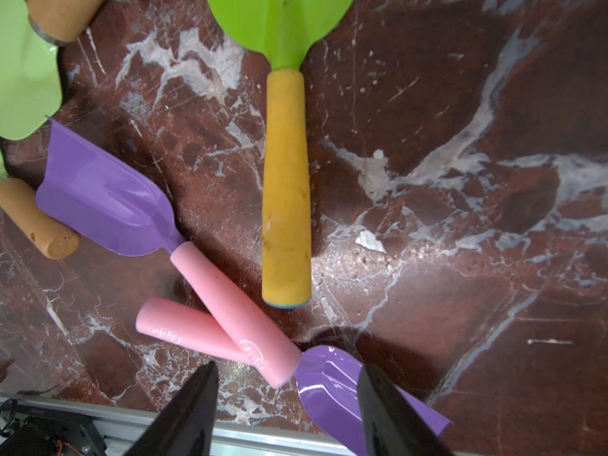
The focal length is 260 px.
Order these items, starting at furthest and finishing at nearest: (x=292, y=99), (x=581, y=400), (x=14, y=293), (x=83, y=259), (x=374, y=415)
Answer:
(x=14, y=293) > (x=83, y=259) > (x=581, y=400) > (x=292, y=99) > (x=374, y=415)

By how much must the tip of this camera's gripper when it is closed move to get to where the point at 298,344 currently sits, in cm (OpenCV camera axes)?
(0.2, 2.5, 8.6)

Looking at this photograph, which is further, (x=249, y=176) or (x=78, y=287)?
(x=78, y=287)

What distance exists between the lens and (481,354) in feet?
0.49

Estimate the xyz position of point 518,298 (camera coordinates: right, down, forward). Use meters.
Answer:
(0.107, 0.033, 0.137)

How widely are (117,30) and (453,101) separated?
177 mm

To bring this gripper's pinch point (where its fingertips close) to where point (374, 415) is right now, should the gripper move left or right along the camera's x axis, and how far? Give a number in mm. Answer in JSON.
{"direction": "right", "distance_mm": 28}

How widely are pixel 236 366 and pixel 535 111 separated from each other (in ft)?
0.75

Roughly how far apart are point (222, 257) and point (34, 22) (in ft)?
0.50

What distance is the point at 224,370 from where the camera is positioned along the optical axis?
209mm

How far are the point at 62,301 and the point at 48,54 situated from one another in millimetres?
205

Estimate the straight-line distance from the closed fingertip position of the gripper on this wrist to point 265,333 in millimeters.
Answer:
61

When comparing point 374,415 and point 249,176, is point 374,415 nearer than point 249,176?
Yes

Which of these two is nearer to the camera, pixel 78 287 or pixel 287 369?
pixel 287 369

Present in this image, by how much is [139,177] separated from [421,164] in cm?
15.3

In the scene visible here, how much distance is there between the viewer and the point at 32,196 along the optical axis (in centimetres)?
17.5

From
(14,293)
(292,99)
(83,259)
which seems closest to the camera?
(292,99)

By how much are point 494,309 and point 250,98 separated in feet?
0.54

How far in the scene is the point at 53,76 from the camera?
0.15 meters

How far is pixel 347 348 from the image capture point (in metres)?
0.17

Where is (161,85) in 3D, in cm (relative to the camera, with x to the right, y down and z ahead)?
(-8.2, -7.6, 14.2)

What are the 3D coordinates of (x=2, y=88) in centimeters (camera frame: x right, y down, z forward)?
(-20.9, -9.0, 16.3)

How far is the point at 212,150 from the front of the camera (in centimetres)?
14.8

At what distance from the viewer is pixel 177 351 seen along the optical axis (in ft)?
0.71

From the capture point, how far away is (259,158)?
144 mm

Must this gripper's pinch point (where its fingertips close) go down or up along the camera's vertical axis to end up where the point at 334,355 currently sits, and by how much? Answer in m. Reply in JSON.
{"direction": "down", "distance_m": 0.023}

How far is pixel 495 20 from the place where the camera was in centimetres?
10.5
